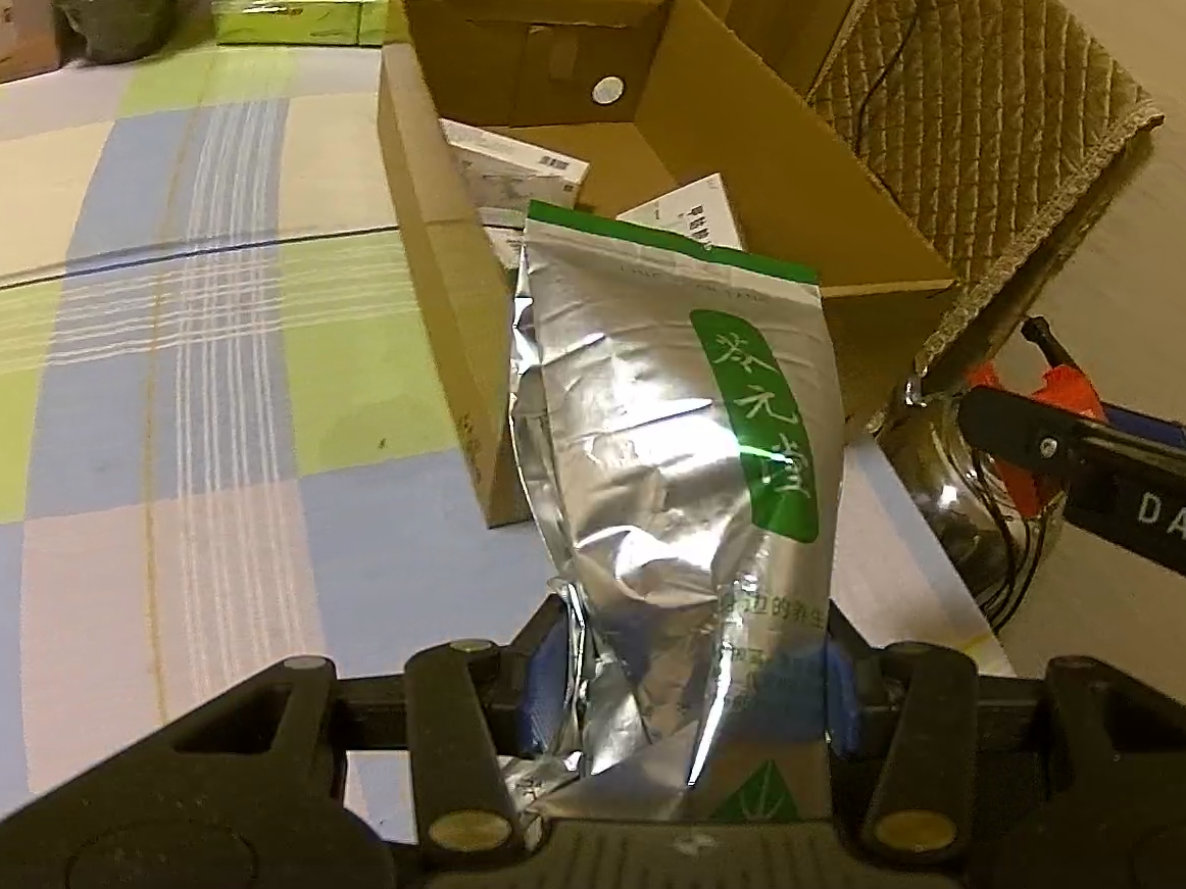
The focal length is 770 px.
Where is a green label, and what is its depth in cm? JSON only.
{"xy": [774, 449], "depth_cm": 14.0}
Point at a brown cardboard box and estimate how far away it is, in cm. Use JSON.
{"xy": [519, 53], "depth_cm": 48.0}
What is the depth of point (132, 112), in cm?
42.3
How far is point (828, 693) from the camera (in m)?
0.119
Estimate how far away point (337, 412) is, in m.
0.344
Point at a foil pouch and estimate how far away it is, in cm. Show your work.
Pixel: (678, 422)
Opposite edges: (533, 510), (835, 516)
Size in pixels = sqrt((835 - 533)^2 + (516 - 510)^2) = 302 px
Real size: about 5.6 cm
Depth = focal length * real size / size in pixels = 770 * 5.6 / 302 = 14.3 cm
